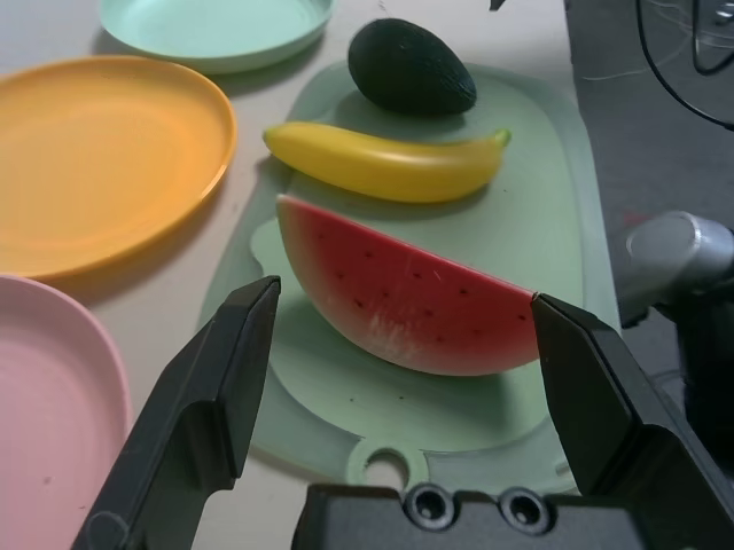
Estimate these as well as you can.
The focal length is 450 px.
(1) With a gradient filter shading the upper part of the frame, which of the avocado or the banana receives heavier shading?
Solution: The avocado.
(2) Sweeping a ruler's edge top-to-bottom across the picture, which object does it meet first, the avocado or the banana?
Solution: The avocado.
